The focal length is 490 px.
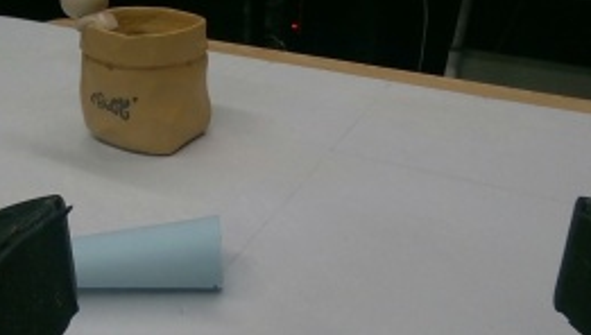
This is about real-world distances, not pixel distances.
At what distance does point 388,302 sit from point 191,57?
0.607 feet

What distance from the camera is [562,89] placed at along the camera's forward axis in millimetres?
1585

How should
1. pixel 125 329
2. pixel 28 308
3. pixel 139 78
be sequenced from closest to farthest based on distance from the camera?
1. pixel 28 308
2. pixel 125 329
3. pixel 139 78

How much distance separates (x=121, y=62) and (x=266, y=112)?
0.128 metres

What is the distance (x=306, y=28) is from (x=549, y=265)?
1838mm

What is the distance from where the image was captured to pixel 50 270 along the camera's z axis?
76 mm

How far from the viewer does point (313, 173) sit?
0.983 ft

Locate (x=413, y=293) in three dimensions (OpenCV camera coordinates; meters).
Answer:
(0.050, 0.054, 0.211)

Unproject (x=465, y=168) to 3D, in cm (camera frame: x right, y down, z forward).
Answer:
(10.5, 0.1, 31.0)

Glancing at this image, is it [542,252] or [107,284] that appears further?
[542,252]

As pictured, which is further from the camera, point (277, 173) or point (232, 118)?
point (232, 118)

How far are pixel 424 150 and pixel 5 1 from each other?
3.399 feet

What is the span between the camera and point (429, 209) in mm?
268

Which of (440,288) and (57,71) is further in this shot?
(57,71)

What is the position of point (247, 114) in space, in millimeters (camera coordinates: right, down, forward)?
(-36, -40, 376)

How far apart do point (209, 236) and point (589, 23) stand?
163.9 cm

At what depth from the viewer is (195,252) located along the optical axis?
19.6 centimetres

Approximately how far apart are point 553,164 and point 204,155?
22.1 cm

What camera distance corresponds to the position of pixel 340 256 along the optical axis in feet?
0.758

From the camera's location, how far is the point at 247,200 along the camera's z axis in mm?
272

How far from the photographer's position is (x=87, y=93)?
1.015 feet

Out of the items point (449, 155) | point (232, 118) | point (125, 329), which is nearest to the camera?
point (125, 329)

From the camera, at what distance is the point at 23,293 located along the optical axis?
0.223 feet
